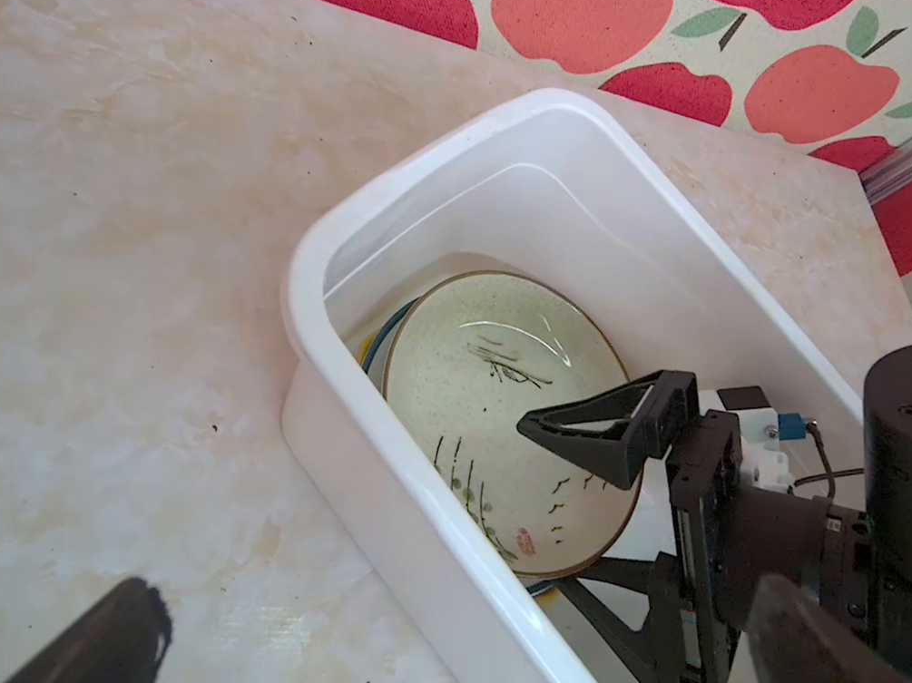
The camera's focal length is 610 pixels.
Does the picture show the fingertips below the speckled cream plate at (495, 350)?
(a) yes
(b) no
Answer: (a) yes
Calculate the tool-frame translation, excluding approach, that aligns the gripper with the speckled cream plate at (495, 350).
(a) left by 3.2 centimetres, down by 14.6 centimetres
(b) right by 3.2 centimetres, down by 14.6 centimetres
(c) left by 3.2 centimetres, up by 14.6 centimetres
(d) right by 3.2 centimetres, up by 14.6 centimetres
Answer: (b) right by 3.2 centimetres, down by 14.6 centimetres
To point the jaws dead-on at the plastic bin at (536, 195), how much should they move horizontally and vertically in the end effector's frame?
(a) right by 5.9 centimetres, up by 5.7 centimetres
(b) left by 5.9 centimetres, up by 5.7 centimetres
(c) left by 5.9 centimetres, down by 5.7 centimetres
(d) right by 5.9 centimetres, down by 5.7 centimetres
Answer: (d) right by 5.9 centimetres, down by 5.7 centimetres
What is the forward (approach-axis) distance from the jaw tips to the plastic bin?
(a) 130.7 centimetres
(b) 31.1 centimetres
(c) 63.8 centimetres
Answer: (b) 31.1 centimetres
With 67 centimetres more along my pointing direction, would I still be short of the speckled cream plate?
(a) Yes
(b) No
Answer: (b) No
